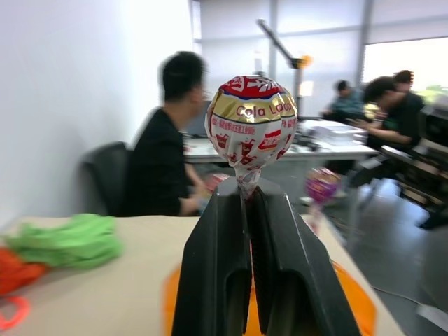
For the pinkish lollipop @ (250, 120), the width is 2.7cm.
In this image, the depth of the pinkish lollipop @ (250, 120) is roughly 7.7cm.
